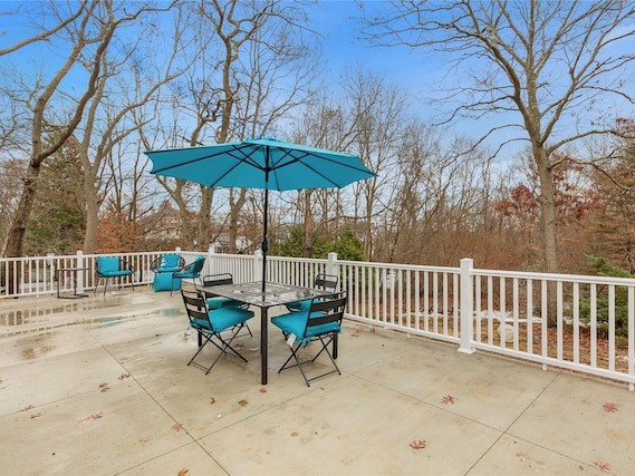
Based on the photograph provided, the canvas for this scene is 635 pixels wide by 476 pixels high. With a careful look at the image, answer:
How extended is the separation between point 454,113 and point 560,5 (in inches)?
109

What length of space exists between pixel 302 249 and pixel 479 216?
6217mm

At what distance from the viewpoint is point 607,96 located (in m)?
6.25

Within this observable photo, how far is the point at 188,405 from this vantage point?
8.83 ft

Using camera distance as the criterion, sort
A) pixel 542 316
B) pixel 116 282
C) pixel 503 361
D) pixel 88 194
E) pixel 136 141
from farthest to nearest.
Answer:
pixel 136 141, pixel 88 194, pixel 116 282, pixel 503 361, pixel 542 316

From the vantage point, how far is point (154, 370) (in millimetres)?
3409

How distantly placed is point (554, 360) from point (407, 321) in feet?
5.30

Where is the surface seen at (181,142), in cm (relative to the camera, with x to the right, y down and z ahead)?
(-519, -368, 1284)

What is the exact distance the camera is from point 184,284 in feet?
29.7

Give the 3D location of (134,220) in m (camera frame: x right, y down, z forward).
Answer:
(-8.97, -0.89, 16.62)

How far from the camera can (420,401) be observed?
8.73 ft

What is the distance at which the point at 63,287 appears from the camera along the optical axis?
8.09 metres

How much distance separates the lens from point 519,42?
278 inches

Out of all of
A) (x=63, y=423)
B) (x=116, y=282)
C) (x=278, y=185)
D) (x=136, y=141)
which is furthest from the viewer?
(x=136, y=141)

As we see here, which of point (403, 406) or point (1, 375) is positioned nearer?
point (403, 406)

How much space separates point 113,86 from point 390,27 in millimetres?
9714

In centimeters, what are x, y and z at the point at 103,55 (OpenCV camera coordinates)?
(-599, -514, 952)

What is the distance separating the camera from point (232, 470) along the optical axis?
6.28 feet

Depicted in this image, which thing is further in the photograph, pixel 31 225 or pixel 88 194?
pixel 31 225

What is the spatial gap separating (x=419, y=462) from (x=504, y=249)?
377 inches

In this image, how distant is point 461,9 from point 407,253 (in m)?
6.26

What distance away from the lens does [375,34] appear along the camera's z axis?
22.4 ft

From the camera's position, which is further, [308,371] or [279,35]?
[279,35]
